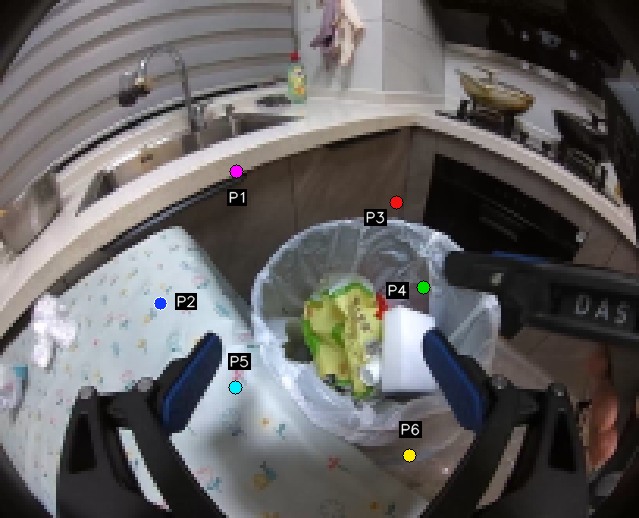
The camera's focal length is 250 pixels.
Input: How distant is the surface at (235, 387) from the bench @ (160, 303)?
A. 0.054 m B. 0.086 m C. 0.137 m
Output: C. 0.137 m
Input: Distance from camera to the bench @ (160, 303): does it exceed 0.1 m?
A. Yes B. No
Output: A. Yes
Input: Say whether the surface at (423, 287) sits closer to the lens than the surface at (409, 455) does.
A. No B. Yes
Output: A. No
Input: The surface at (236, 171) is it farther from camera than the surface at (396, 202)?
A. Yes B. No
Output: B. No
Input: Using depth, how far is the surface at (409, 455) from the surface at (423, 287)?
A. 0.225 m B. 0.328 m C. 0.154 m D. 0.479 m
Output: A. 0.225 m
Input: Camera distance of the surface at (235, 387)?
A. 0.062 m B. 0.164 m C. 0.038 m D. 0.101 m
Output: B. 0.164 m
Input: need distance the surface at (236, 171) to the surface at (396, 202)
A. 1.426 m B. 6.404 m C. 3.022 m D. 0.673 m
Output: D. 0.673 m
